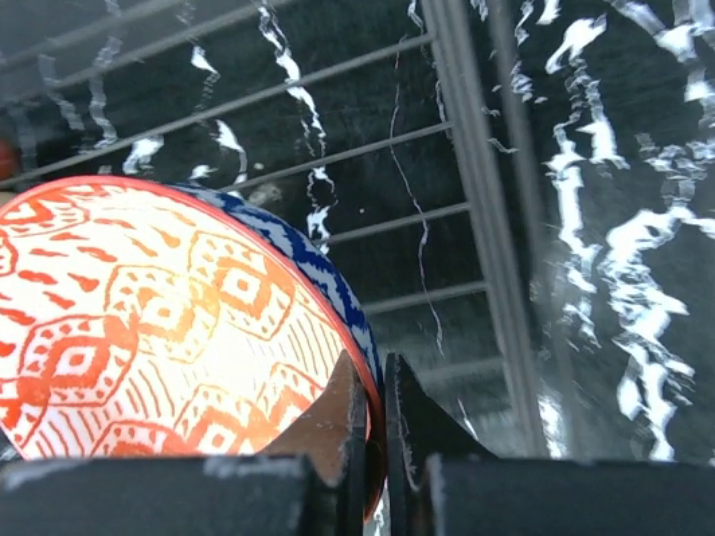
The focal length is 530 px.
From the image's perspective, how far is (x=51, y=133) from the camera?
0.846ft

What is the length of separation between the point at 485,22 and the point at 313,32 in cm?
6.9

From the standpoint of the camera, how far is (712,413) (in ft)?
0.664

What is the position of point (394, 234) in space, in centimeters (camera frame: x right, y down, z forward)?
(1.6, -1.4, 22.4)

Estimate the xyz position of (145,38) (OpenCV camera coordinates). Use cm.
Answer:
(-9.2, -10.0, 23.9)

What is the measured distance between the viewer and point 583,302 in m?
0.209

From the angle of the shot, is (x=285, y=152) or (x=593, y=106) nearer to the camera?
(x=593, y=106)

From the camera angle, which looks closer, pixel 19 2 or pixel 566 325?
pixel 566 325

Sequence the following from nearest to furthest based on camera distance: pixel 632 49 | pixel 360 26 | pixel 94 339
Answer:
1. pixel 94 339
2. pixel 632 49
3. pixel 360 26

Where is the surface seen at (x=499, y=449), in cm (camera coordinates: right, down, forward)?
(6.3, 8.1, 22.7)

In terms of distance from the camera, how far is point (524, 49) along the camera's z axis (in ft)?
0.660

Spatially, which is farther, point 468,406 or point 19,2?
point 19,2

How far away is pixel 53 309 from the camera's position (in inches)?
6.08

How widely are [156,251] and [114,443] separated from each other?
0.208 ft

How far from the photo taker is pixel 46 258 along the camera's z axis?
14.4 cm

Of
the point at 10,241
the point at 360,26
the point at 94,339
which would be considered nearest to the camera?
the point at 10,241

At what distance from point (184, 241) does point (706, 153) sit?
0.186 meters

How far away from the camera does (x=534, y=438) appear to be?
0.730ft

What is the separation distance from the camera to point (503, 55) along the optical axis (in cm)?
20.3

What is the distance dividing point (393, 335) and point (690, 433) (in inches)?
5.12

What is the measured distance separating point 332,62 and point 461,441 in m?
0.179

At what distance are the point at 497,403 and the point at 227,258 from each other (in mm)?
137

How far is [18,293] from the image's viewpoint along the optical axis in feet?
0.480
